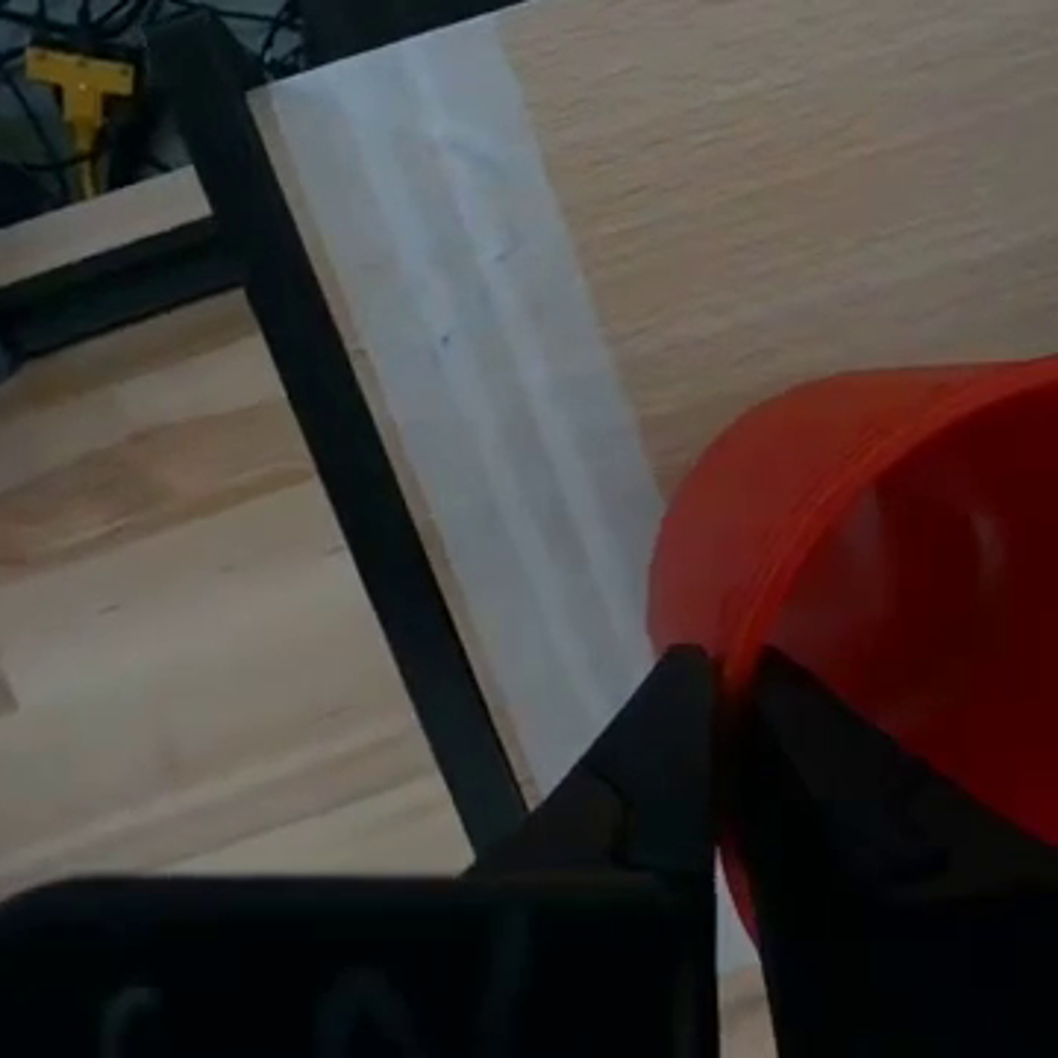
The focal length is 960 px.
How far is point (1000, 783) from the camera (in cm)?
15.4
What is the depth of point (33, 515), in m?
0.32
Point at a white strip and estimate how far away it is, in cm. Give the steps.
Position in the image: (401, 130)
Endpoints: (399, 441), (612, 364)
Apparent span = sqrt((612 - 399)**2 + (441 - 364)**2) = 226 px
Real span ~ 4.2 cm
Distance = focal length * real span / apparent span = 960 * 4.2 / 226 = 17.8 cm
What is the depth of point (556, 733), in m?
0.19
